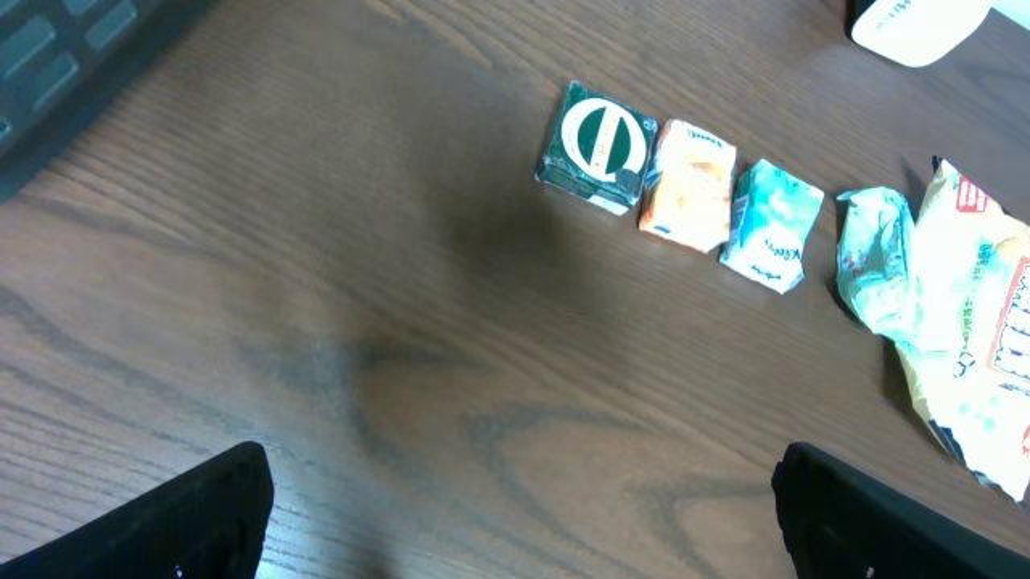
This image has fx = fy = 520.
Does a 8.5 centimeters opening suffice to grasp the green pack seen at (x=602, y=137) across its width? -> yes
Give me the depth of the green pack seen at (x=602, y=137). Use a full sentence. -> The camera sees the green pack seen at (x=602, y=137) at a depth of 12.4 inches.
